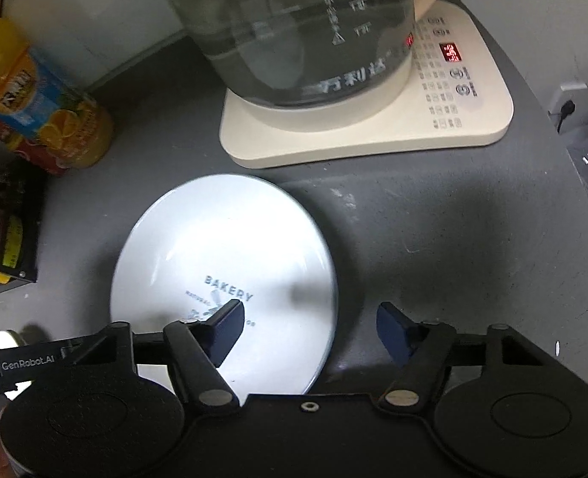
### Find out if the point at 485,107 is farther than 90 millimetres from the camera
yep

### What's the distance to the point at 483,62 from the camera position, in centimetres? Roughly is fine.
17 centimetres from the camera.

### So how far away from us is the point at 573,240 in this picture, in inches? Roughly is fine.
I'd say 6 inches.

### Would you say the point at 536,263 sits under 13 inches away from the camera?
yep

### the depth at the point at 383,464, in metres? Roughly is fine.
Close to 0.04 metres.

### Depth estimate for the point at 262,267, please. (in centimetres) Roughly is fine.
I'd say 20 centimetres.

